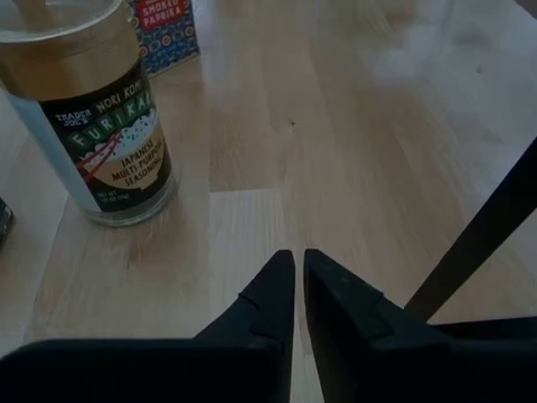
[request] Which way does the tan-lidded jar at 55,46 need to move relative to the camera to reach the box at 162,16, farther or closer?
1) closer
2) farther
[reply] 2
[request] Which way, right or left, must a person slide the box at 162,16 in this image to put it in line with the gripper?
1) right
2) left
[reply] 1
[request] How should the gripper move laterally to back off from the tan-lidded jar at 55,46: to the right or to the left?
1) left
2) right
[reply] 2
